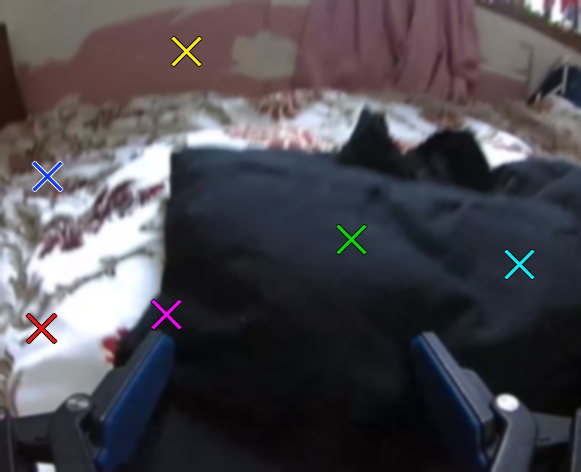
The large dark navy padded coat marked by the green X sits 5.7 inches from the camera.
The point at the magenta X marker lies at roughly 5.2 inches from the camera.
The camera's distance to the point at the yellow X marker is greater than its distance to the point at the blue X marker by 13.5 inches.
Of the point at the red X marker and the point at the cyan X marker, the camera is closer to the point at the cyan X marker.
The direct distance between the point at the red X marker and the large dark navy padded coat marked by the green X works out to 7.4 inches.
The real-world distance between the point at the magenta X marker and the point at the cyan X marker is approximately 6.4 inches.
